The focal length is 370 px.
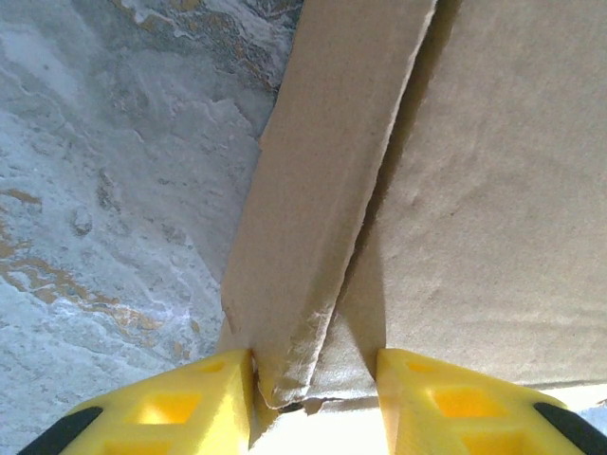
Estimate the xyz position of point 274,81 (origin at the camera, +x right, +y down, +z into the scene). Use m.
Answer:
(-0.010, -0.042, 0.105)

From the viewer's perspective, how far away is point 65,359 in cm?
10.7

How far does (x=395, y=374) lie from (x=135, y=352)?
0.083 m

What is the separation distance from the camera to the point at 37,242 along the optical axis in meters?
0.093

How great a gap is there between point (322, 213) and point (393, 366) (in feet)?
0.115

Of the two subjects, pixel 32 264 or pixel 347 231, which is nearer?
pixel 347 231

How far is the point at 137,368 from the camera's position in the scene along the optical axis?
11.7 cm

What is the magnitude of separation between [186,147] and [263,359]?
0.195ft

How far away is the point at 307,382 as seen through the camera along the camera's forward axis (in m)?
0.084

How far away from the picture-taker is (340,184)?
0.074 meters

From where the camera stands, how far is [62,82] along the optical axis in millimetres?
85

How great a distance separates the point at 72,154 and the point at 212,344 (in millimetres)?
73

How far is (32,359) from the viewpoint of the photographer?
103mm

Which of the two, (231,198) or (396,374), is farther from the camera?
(231,198)

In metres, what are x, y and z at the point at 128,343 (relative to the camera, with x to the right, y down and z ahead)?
(-0.055, 0.035, 0.113)

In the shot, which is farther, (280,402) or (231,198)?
(231,198)

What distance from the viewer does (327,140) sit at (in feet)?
0.264
